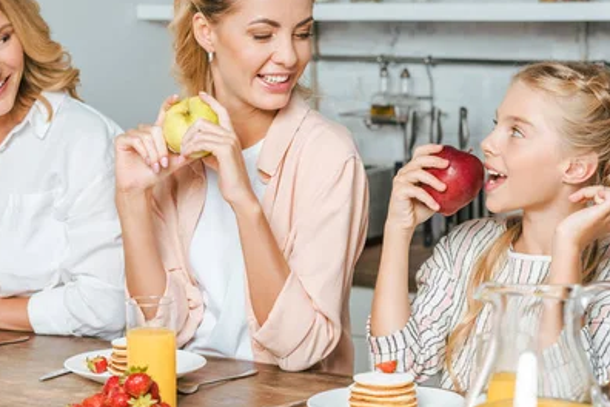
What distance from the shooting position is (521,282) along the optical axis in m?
2.29

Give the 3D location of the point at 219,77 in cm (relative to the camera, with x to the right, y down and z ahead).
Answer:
(-16, -24, 260)

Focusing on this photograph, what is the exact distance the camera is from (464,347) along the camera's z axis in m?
2.32

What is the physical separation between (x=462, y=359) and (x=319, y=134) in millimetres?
498

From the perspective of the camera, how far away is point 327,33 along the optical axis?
14.4 ft

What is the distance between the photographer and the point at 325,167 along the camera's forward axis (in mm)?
2478

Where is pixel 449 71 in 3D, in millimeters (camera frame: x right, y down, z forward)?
(435, -398, 4164)

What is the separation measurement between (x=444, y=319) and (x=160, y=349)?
59 cm

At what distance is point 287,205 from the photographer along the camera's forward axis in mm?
2508

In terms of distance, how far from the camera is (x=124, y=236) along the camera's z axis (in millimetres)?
2526

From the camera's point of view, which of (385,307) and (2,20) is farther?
(2,20)

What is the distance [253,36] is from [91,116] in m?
0.50

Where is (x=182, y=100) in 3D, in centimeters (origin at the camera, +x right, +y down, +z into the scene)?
(-22, -19, 249)

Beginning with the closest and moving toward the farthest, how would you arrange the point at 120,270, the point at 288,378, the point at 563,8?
the point at 288,378 < the point at 120,270 < the point at 563,8

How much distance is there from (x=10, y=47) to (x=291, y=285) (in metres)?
0.81

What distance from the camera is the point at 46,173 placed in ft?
9.05

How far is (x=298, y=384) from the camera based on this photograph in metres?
2.18

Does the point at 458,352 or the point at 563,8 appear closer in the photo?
the point at 458,352

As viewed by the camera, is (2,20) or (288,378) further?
(2,20)

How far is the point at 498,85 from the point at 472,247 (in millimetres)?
1731

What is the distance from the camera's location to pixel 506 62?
13.3ft

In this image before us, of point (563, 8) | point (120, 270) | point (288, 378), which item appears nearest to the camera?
point (288, 378)

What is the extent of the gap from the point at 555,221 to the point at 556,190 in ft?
0.19
